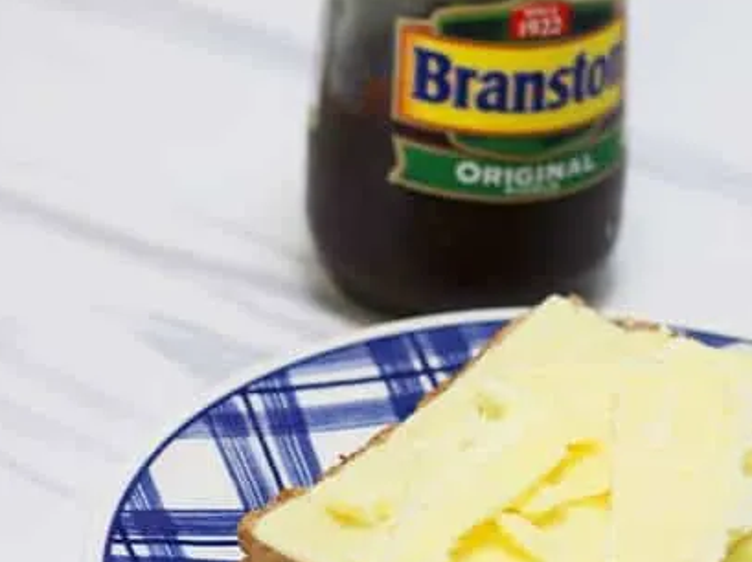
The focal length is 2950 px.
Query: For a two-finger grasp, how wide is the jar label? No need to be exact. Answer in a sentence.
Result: In reality, the jar label is 5 cm wide.
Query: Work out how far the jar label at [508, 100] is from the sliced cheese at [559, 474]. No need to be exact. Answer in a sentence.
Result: The segment joining the jar label at [508, 100] and the sliced cheese at [559, 474] has a length of 13 cm.
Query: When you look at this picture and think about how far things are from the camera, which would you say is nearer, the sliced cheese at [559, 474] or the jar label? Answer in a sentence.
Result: In the depth comparison of the sliced cheese at [559, 474] and the jar label, the closer one is the sliced cheese.
